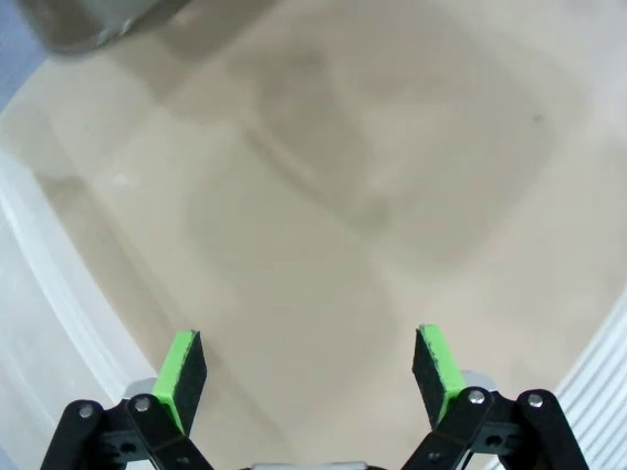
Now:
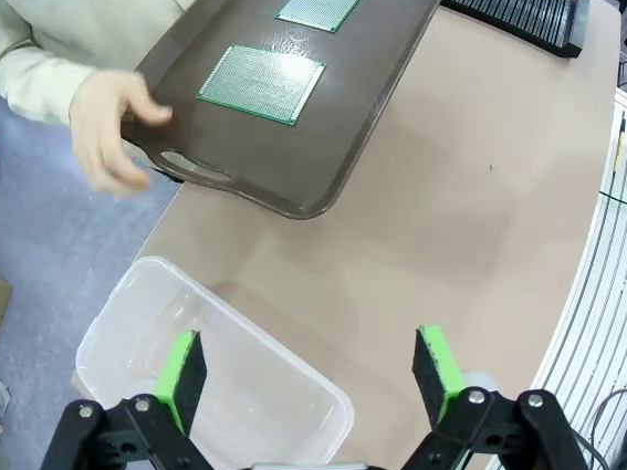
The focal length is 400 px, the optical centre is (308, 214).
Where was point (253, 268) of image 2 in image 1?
[116, 168]
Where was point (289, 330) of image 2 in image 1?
[139, 279]
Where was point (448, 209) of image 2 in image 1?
[450, 159]
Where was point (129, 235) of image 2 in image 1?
hidden
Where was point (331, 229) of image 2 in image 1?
[247, 135]
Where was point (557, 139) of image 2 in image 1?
out of view
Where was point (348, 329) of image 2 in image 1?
[227, 307]
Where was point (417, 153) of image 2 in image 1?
[426, 56]
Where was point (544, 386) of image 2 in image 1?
hidden
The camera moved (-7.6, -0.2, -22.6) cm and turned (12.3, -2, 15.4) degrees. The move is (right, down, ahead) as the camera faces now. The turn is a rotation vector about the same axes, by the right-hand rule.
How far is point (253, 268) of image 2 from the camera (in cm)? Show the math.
Match in image 1: (116, 168)
Lens distortion: too large to triangulate
Estimated depth ≈ 55.1 cm
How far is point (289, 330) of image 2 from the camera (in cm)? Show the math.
Match in image 1: (139, 279)
Lens distortion: too large to triangulate
Estimated depth ≈ 51.7 cm
